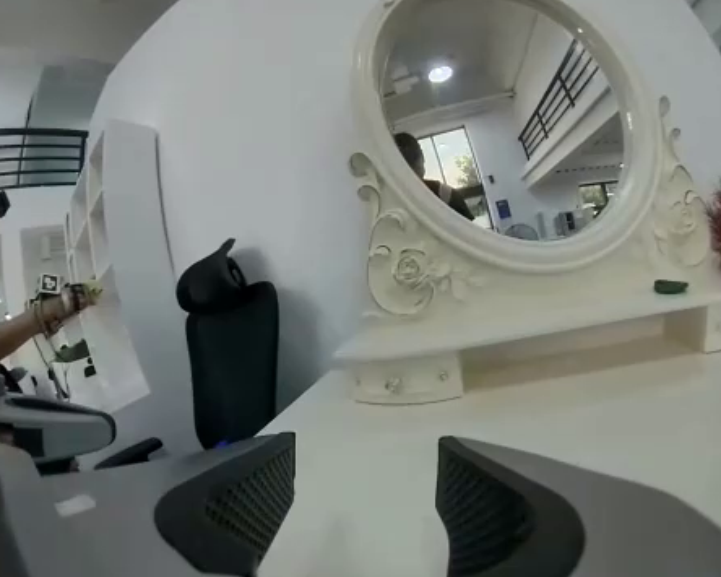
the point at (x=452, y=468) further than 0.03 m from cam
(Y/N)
Y
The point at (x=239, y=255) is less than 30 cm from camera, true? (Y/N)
N
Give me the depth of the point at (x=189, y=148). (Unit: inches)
approximately 30.9 in
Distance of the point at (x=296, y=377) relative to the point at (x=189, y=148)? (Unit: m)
approximately 0.933 m
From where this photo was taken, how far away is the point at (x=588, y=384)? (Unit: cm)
approximately 23.4 cm
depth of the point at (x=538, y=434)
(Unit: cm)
approximately 19.1 cm
